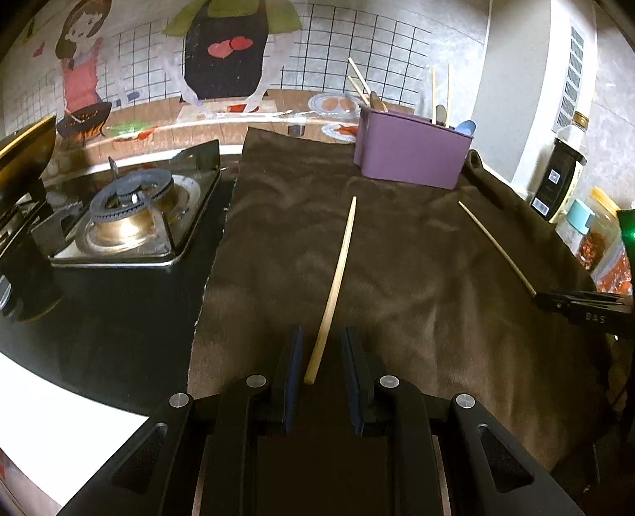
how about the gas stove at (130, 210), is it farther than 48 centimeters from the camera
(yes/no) No
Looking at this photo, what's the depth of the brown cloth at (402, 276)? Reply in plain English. The camera is 21.5 centimeters from the brown cloth at (402, 276).
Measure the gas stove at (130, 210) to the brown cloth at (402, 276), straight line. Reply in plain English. Estimated: 27.6 centimeters.
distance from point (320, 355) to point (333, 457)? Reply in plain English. Straight line: 6.5 centimeters.
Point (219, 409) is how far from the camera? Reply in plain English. 6.1 centimeters, roughly.
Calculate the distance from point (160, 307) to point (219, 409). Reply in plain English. approx 13.7 centimeters
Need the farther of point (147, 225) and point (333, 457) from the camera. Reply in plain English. Looks like point (147, 225).
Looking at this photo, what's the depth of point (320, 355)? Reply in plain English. 15.0 centimeters, roughly.
